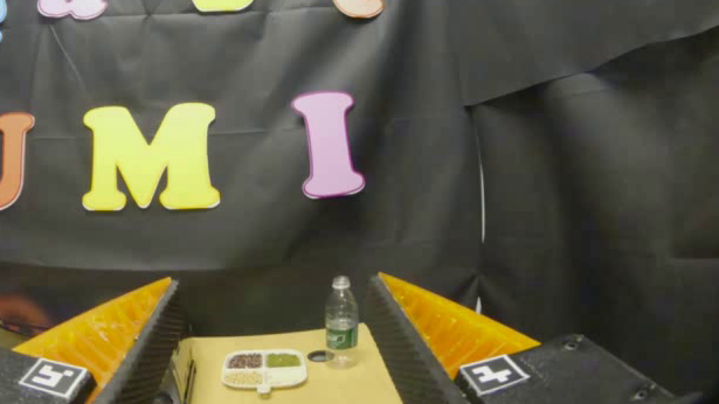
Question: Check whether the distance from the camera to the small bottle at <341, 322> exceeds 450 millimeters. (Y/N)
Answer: Y

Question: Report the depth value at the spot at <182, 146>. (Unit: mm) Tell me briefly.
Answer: The spot at <182, 146> has a depth from the camera of 880 millimeters.

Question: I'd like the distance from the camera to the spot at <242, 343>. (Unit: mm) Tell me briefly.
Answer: Seen from the camera, the spot at <242, 343> lies at a depth of 811 millimeters.

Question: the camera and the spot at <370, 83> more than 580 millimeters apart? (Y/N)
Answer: Y

